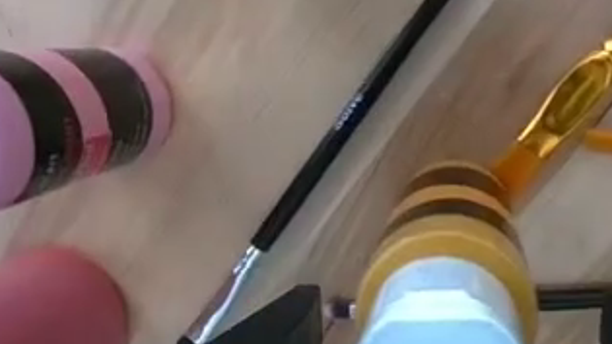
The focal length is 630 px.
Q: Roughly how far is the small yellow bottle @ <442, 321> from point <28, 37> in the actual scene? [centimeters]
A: 16.7
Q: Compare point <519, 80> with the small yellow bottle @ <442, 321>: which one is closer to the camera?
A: small yellow bottle @ <442, 321>
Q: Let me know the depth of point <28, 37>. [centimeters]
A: 20.5
